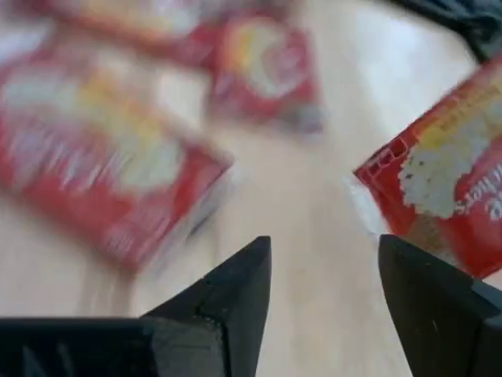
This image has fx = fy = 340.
> Hey, is the hand aimed at the popcorn bag at x=497, y=173 to within about 0.05 m?
[A] No [B] Yes
A
> so is the red Orville packet at x=74, y=146 left of the tool tip or what
[A] Yes [B] No
A
> What's the remaining forward stroke to the red Orville packet at x=74, y=146?
[A] 0.098 m [B] 0.160 m
A
> Is the gripper going to be short of the popcorn bag at x=497, y=173 even after moving 0.04 m in the direction it points?
[A] Yes [B] No
A
> To line the tool tip up with the red Orville packet at x=74, y=146, do you move up or down in the image?
[A] up [B] down
A
